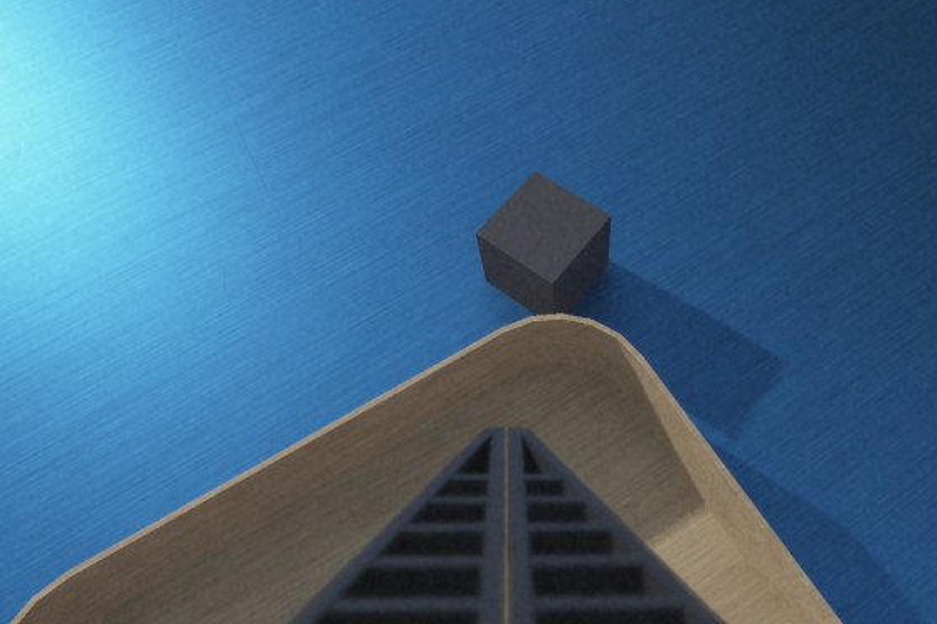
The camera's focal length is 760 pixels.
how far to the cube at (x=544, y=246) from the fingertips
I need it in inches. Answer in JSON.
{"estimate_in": 7.6}

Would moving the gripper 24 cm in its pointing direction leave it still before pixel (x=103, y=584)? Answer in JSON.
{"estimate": false}

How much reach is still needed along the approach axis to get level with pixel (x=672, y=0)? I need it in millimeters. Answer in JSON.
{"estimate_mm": 330}

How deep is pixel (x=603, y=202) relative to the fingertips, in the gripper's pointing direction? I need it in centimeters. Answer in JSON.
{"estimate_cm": 25.1}

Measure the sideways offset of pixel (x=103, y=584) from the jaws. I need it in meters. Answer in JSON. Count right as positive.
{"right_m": -0.151}

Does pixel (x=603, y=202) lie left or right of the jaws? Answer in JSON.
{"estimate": "right"}

